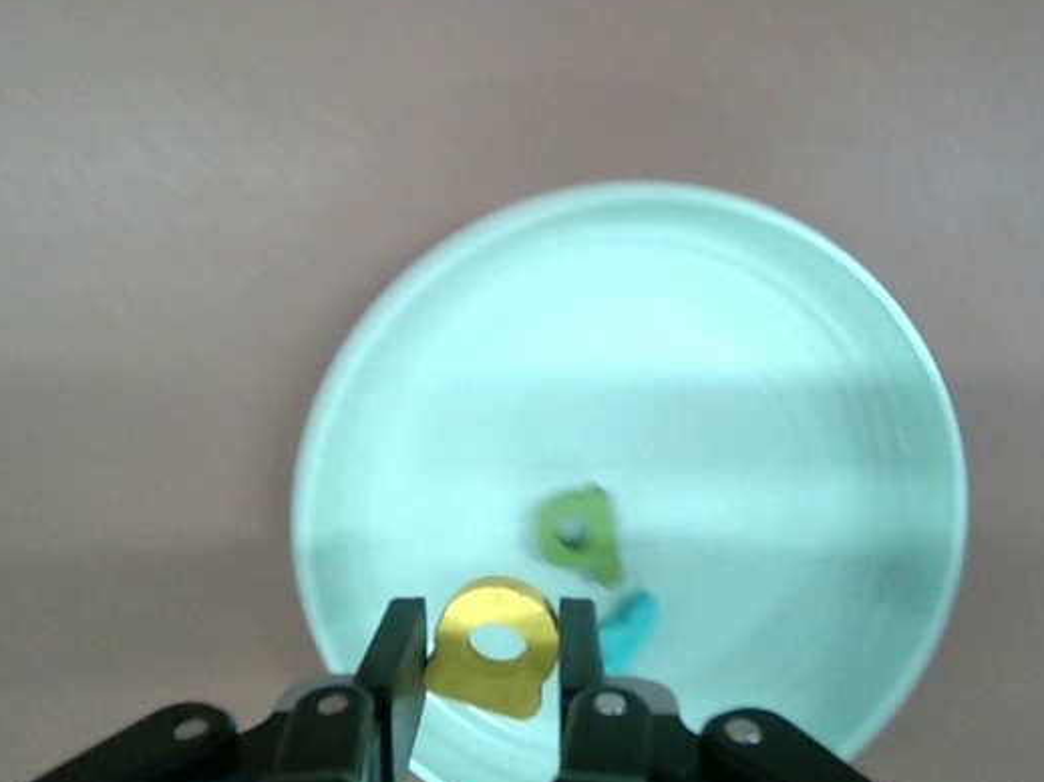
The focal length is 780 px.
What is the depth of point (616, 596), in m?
0.25
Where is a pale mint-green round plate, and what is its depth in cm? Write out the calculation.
Pixel: (668, 346)
Opposite edges: (319, 394), (966, 504)
Size in the image = sqrt((966 - 319)^2 + (504 - 394)^2) = 656 px
Actual size ≈ 19.6 cm
Distance from the camera = focal length * actual size / size in the image = 780 * 19.6 / 656 = 23.3 cm
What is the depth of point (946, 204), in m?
0.25
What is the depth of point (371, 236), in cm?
24.0
